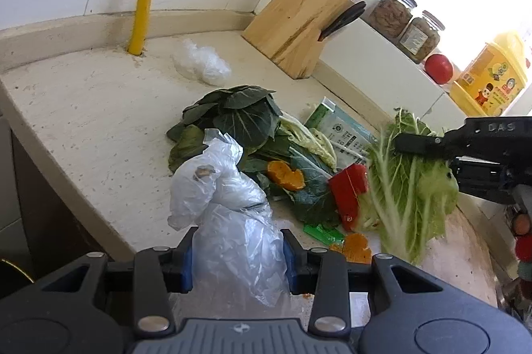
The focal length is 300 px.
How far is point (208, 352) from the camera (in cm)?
5.0
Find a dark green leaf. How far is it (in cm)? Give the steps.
Position in the image: (190, 144)
Endpoints: (173, 172), (200, 129)
Size in the image = √((200 - 173)² + (172 - 129)²) = 51 px
Real size ≈ 4.5 cm
Depth = focal length · real size / size in the image = 300 · 4.5 / 51 = 26.5 cm
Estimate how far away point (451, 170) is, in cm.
20.1
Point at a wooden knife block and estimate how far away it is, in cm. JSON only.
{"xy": [286, 30], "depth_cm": 53.1}
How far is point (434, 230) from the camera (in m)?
0.21
